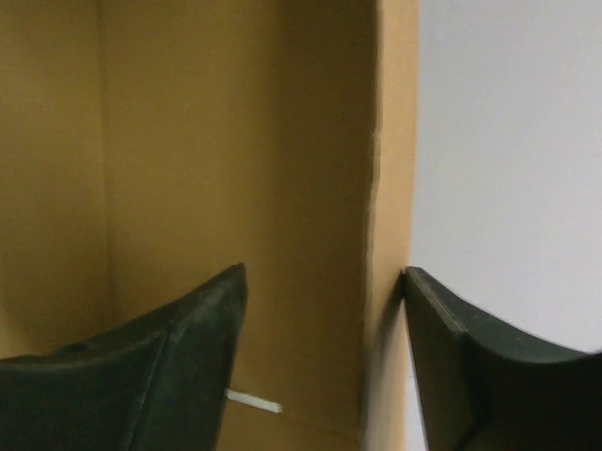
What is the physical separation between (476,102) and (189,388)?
0.48 metres

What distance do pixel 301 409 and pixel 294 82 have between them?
0.14 meters

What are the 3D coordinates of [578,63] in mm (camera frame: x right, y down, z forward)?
(292, -171, 399)

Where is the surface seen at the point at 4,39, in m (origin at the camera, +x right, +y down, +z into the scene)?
(-0.123, -0.078, 0.181)

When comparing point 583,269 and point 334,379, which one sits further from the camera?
point 583,269

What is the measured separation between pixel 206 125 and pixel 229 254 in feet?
0.19

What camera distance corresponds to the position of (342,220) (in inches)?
6.47

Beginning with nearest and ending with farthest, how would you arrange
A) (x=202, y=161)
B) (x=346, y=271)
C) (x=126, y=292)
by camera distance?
(x=346, y=271) → (x=202, y=161) → (x=126, y=292)

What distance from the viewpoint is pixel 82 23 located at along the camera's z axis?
20.8 cm

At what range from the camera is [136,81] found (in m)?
0.20

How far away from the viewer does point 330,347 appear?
0.562 feet

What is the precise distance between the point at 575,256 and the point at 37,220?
554 mm

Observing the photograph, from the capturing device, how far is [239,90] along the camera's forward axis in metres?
0.18

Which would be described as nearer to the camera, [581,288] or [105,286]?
[105,286]

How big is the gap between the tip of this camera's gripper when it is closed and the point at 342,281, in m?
0.02

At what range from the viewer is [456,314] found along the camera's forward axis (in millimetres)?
90

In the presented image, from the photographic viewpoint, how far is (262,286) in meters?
0.18

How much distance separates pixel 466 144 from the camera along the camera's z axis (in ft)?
1.63

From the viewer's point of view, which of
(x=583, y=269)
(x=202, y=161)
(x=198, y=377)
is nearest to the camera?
(x=198, y=377)

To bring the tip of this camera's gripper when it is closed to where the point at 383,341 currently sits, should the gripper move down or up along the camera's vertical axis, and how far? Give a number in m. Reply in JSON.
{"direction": "down", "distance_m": 0.020}

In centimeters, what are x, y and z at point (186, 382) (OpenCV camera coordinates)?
(-2.4, 3.4, 9.1)

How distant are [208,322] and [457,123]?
1.535 ft

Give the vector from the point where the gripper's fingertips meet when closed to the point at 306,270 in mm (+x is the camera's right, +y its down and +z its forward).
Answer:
(-6, 1, 25)

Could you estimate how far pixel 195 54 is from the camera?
7.38 inches

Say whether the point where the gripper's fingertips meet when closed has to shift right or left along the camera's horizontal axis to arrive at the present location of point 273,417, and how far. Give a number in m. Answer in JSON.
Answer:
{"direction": "left", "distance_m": 0.021}

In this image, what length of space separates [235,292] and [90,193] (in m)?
0.13
